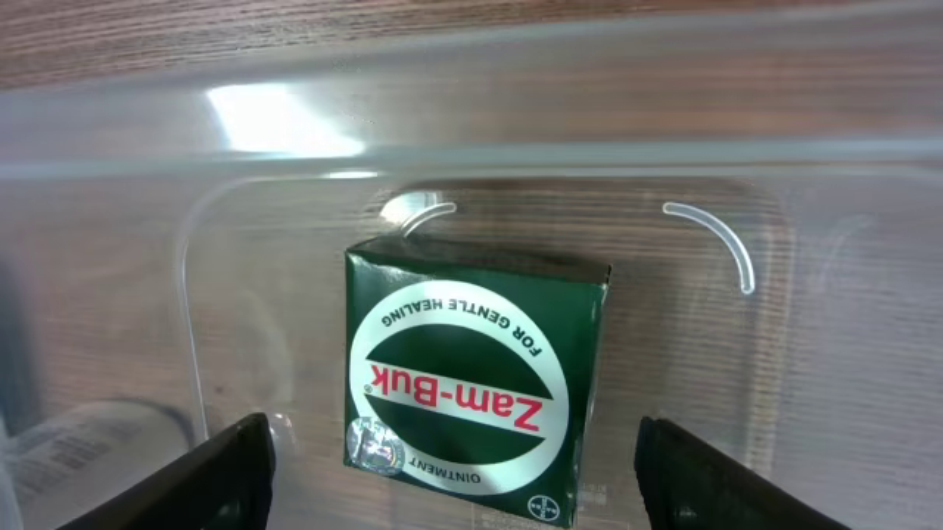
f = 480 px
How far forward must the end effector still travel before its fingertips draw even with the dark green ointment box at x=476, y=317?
0.02 metres
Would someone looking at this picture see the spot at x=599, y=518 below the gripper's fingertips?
yes
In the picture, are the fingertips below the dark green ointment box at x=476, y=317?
yes
